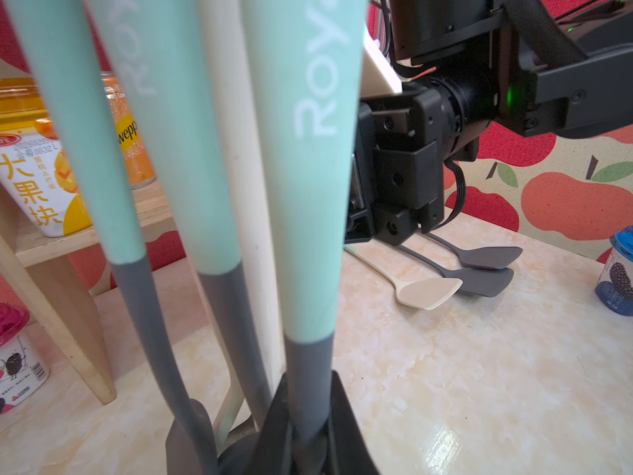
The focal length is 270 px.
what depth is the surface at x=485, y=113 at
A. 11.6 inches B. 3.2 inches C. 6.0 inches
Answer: C. 6.0 inches
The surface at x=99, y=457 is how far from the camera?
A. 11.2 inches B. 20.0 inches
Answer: A. 11.2 inches
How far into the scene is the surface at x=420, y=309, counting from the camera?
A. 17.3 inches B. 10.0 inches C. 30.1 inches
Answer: A. 17.3 inches
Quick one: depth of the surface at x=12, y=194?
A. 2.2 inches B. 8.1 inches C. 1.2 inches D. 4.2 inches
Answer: B. 8.1 inches
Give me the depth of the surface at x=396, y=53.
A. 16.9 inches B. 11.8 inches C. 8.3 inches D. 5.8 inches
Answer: D. 5.8 inches
